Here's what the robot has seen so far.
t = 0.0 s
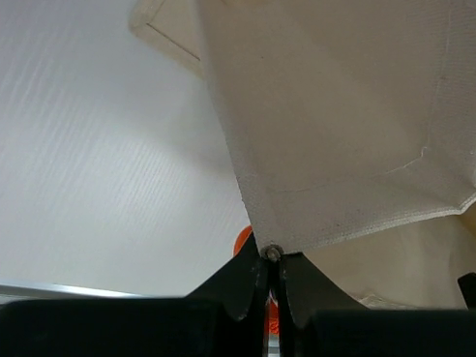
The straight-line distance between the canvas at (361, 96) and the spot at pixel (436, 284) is one hundred forty-three millimetres.
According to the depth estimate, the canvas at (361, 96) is one hundred fifty-two millimetres from the camera.
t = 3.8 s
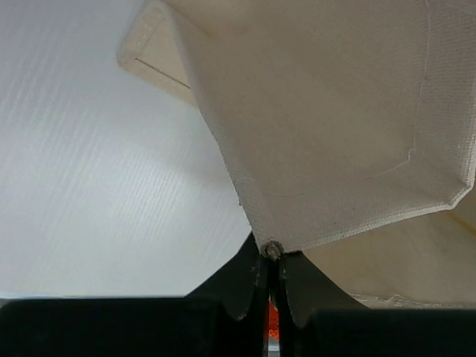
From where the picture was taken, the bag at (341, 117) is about one hundred sixty millimetres away.
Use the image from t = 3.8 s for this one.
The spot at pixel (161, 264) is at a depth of three hundred fifty-three millimetres.
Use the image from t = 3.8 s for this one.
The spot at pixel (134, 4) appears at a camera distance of two hundred sixty-two millimetres.
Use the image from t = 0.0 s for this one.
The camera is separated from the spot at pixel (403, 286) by two hundred sixteen millimetres.
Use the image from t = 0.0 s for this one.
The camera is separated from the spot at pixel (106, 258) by three hundred fourteen millimetres.
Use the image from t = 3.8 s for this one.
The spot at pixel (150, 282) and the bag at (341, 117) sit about two hundred sixty-three millimetres from each other.
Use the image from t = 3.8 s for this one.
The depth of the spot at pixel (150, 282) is three hundred fifty-six millimetres.
